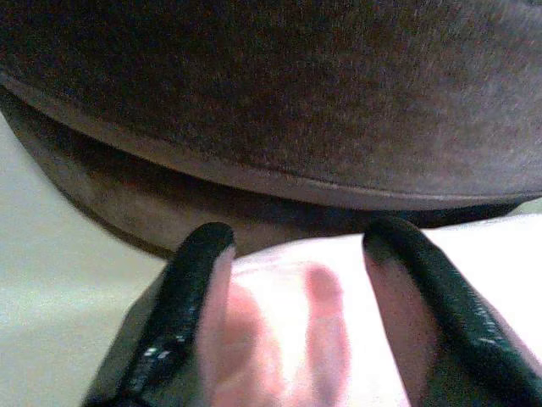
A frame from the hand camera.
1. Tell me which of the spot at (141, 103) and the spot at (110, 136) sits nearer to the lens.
The spot at (141, 103) is closest.
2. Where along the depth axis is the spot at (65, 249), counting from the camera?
Maybe 35.5 cm.
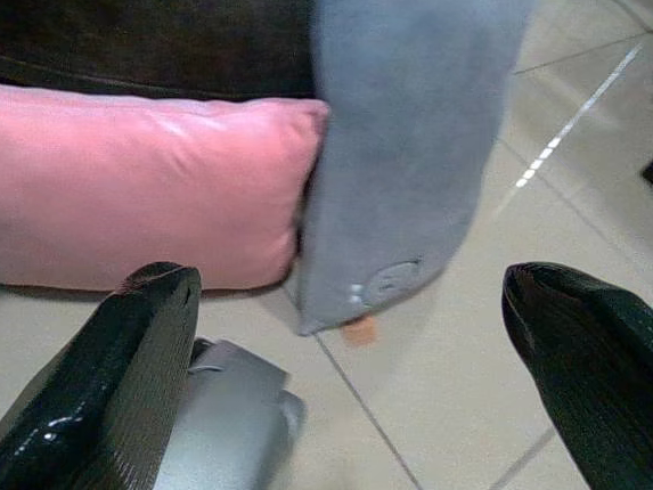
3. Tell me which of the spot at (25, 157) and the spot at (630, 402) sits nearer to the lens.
The spot at (630, 402) is closest.
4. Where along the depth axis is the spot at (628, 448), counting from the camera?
Maybe 6.8 cm.
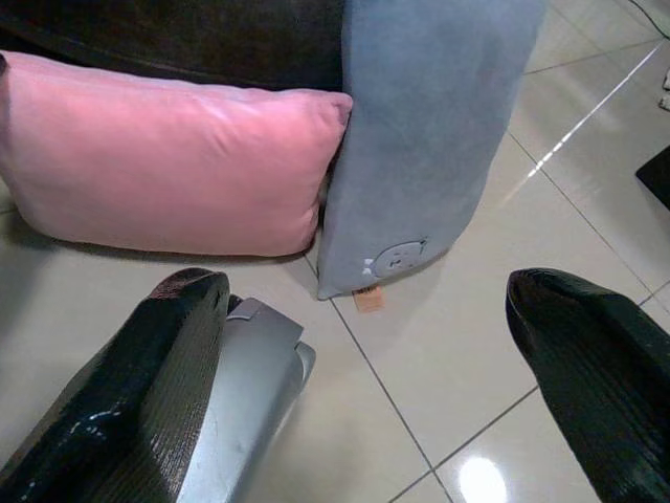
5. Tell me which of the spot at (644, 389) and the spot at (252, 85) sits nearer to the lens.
The spot at (644, 389) is closest.
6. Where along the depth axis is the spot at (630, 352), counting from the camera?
Maybe 6.2 cm.
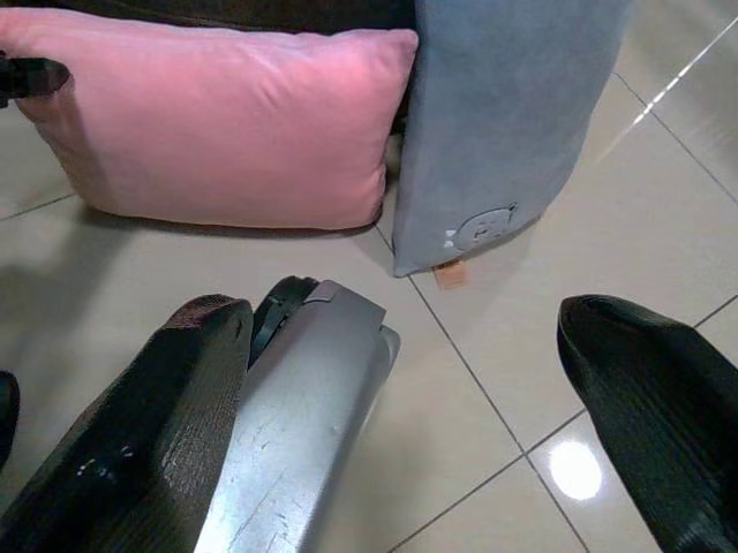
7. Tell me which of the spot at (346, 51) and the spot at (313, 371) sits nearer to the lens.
The spot at (313, 371) is closest.
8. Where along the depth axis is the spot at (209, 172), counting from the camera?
Maybe 47.4 cm.
